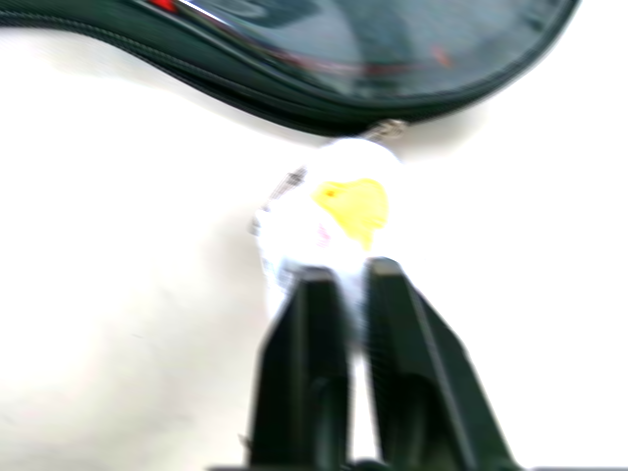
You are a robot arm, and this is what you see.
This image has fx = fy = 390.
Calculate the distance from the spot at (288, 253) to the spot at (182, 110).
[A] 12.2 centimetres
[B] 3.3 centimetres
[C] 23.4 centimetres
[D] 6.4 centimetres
[D] 6.4 centimetres
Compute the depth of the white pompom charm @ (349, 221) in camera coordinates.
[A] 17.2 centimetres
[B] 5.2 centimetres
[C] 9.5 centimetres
[C] 9.5 centimetres
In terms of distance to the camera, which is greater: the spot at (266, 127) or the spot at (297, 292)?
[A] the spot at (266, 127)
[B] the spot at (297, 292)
[A] the spot at (266, 127)
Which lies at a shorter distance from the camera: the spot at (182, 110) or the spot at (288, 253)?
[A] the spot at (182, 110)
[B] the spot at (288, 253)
[B] the spot at (288, 253)
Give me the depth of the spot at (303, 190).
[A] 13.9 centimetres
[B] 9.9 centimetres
[B] 9.9 centimetres
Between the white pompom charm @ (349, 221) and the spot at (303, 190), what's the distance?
1.5 centimetres.
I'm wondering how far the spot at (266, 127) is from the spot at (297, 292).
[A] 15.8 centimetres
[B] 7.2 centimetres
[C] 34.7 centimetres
[B] 7.2 centimetres
